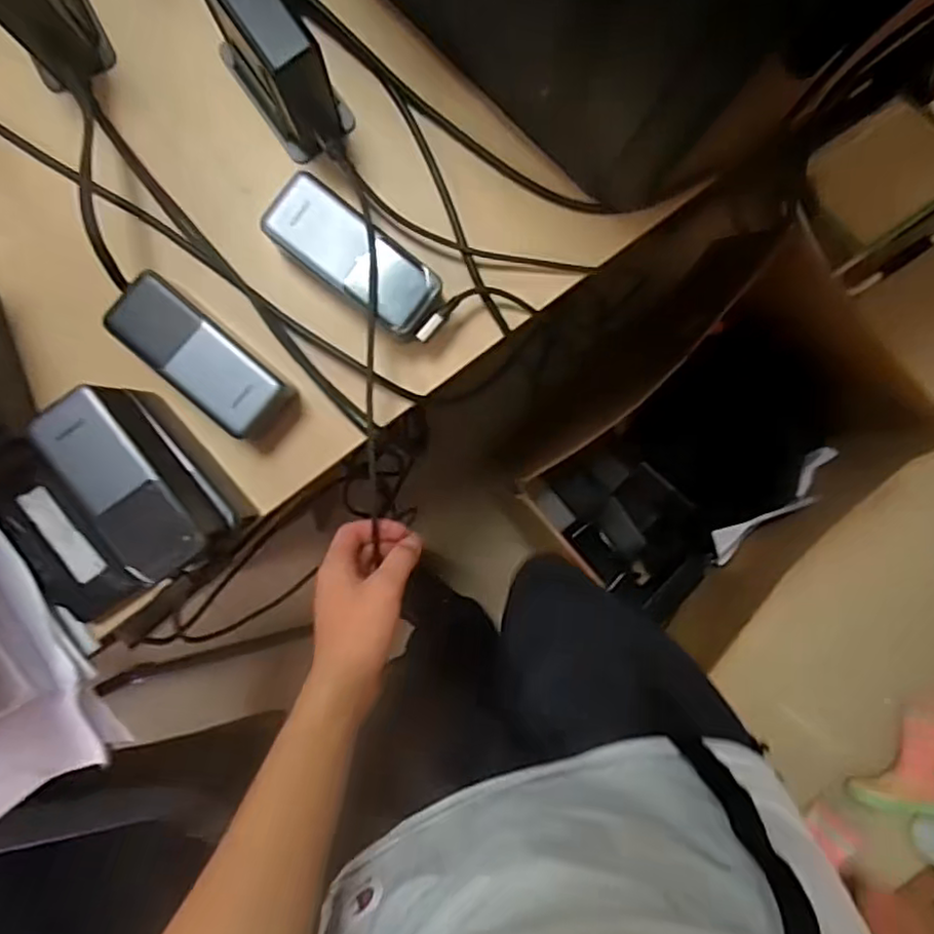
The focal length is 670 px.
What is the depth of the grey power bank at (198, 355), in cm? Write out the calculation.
Opposite edges: (121, 294), (270, 421)
Actual span ~ 14.4 cm
Apparent span = sqrt((270 - 121)**2 + (421 - 294)**2) = 196 px
Depth = focal length * actual span / apparent span = 670 * 14.4 / 196 = 49.2 cm
